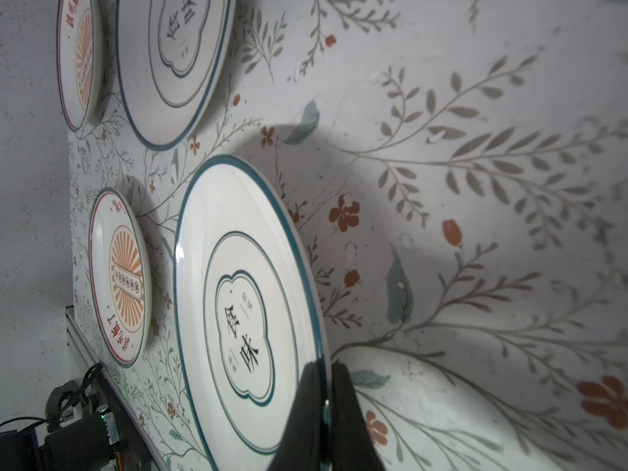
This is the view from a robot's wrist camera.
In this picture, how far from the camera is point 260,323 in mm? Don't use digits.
One hundred fifty millimetres
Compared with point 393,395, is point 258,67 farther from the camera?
Yes
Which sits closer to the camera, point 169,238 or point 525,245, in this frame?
Point 525,245
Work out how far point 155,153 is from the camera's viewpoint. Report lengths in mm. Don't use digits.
Two hundred fifty-two millimetres
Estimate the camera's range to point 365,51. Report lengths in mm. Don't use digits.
One hundred thirteen millimetres
